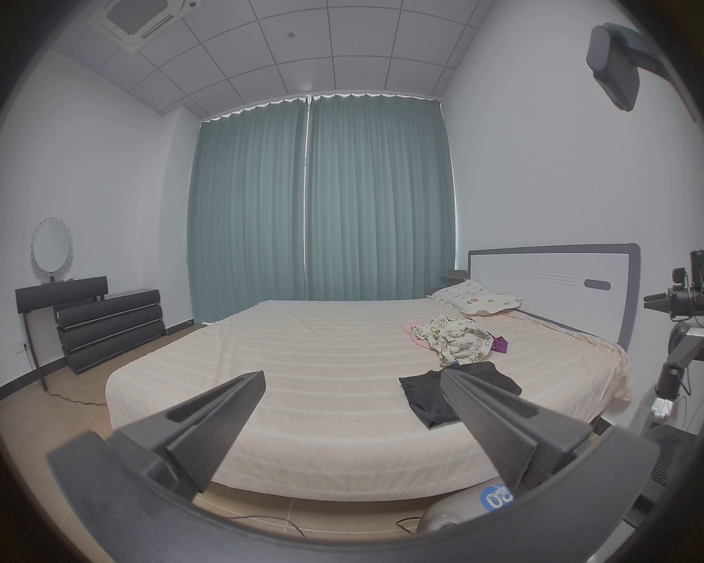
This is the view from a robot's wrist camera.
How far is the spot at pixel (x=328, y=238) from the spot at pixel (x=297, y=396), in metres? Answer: Looks like 1.730m.
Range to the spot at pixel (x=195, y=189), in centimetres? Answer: 191.5cm from the camera.
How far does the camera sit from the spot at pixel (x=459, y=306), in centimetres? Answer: It's roughly 121.6cm from the lens.
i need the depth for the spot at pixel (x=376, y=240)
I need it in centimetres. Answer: I'd say 199.8cm.
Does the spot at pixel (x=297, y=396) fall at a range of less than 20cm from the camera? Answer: no
